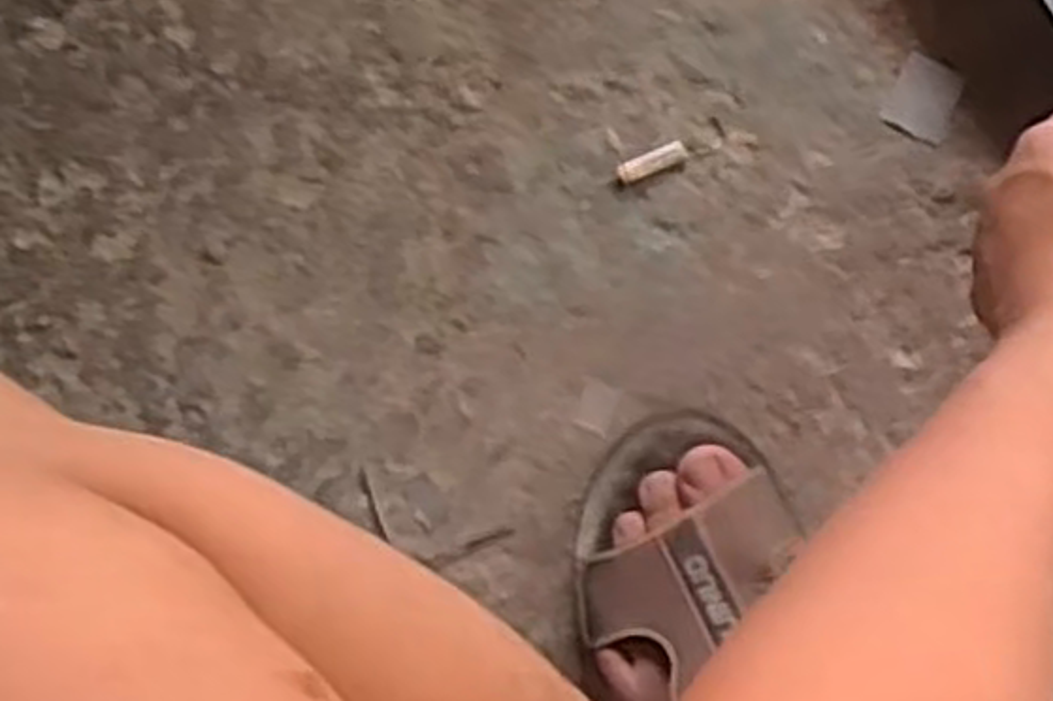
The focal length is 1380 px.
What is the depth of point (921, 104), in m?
0.586
